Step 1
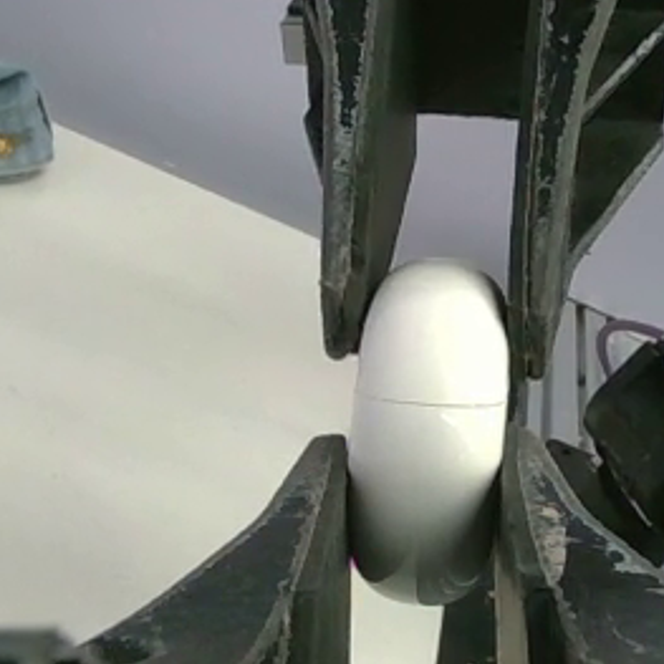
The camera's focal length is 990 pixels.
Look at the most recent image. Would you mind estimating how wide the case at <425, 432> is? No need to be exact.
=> 2 centimetres
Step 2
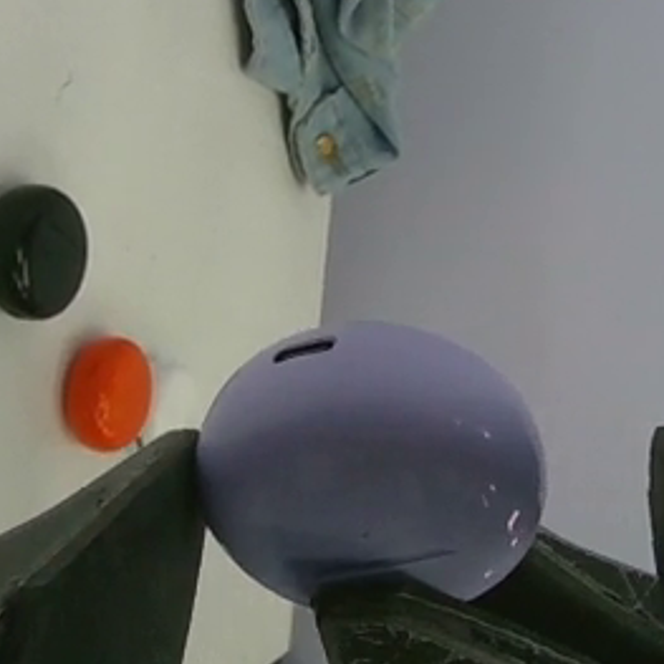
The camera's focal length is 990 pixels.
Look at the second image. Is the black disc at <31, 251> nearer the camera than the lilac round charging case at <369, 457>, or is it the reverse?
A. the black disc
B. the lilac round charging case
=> B.
